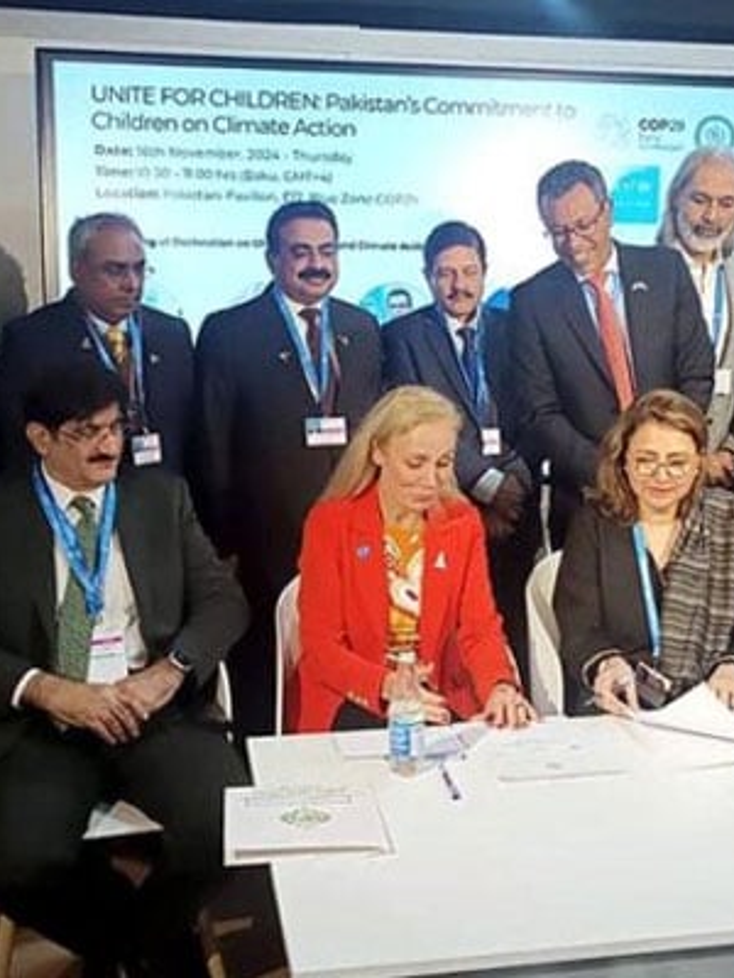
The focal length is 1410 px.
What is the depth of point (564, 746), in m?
2.28
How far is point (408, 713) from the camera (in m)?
2.21
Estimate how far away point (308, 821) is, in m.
1.94
